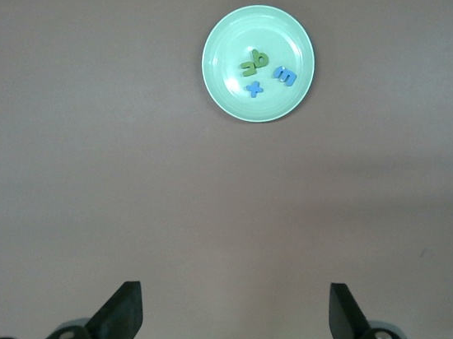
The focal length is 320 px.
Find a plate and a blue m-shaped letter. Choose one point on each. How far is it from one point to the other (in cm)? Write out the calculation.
Plate: at (257, 58), depth ≈ 58.1 cm
Blue m-shaped letter: at (281, 73), depth ≈ 58.2 cm
Gap in the image plane ≈ 5.2 cm
Depth gap = 58.2 - 58.1 = 0.1 cm
Distance = √(gap in the image plane² + depth gap²) = √(5.2² + 0.1²) = 5.2 cm
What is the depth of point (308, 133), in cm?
61.0
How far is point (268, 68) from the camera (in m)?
0.585
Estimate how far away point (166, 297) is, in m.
0.673
